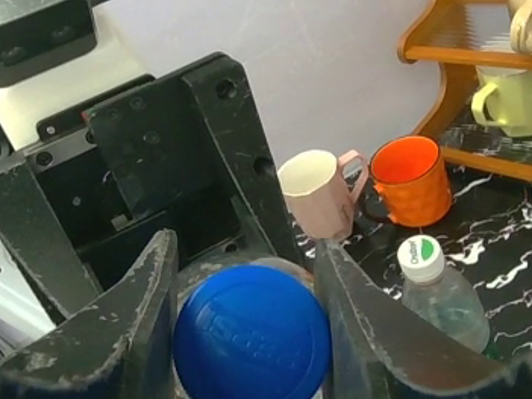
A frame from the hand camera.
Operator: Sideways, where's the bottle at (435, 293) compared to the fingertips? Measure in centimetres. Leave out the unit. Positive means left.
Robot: -13.2
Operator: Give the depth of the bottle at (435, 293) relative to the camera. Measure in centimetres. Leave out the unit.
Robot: 44.3
